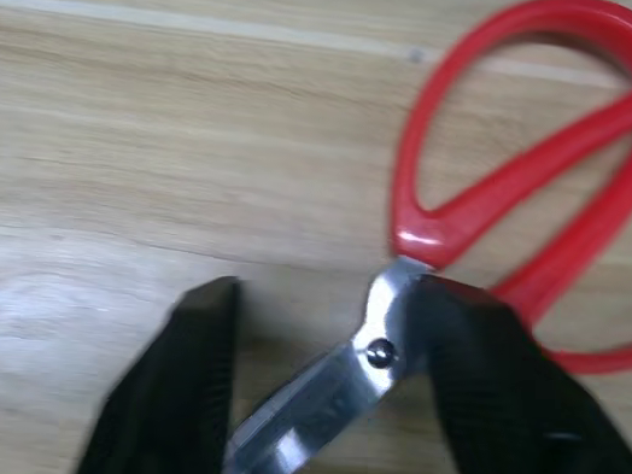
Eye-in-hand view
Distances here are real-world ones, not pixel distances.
(1) how far apart the spot at pixel (296, 413) and the spot at pixel (481, 319)
Solution: Taking depth into account, the spot at pixel (296, 413) and the spot at pixel (481, 319) are 4.3 centimetres apart.
(2) Guess how far the spot at pixel (498, 309) is from the lens.
Solution: The distance from the camera to the spot at pixel (498, 309) comes out to 8.8 centimetres.
(3) Need depth of the spot at pixel (109, 179) from the camera.
Solution: The distance from the camera to the spot at pixel (109, 179) comes out to 11.0 centimetres.
